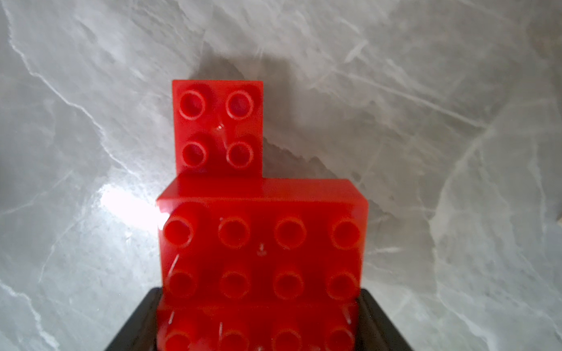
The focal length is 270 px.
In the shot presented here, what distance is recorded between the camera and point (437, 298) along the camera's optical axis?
14.4cm

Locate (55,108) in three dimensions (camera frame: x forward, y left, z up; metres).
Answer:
(0.106, 0.095, 0.026)

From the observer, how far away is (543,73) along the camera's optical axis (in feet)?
0.387

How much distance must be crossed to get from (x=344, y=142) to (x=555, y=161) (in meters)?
0.094

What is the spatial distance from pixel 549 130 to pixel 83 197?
206 millimetres

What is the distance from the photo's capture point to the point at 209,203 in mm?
81

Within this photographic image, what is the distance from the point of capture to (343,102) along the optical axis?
0.115m

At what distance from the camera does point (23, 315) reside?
0.132 m

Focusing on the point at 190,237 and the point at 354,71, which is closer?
the point at 190,237

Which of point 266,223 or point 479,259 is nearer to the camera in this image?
point 266,223

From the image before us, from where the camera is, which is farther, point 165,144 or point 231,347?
point 165,144

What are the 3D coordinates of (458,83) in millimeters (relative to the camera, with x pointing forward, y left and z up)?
(116, -73, 36)

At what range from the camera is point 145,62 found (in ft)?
0.342

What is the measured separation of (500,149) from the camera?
126mm

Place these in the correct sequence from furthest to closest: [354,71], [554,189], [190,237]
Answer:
1. [554,189]
2. [354,71]
3. [190,237]

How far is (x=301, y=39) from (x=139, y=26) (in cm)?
6.5

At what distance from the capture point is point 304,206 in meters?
0.084

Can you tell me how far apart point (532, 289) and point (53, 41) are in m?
0.240

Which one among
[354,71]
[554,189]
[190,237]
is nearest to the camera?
[190,237]

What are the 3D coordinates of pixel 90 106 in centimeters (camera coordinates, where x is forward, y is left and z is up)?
(10.7, 8.0, 2.7)

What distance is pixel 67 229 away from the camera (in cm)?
12.1

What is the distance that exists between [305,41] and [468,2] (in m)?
0.066

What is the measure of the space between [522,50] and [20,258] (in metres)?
0.237
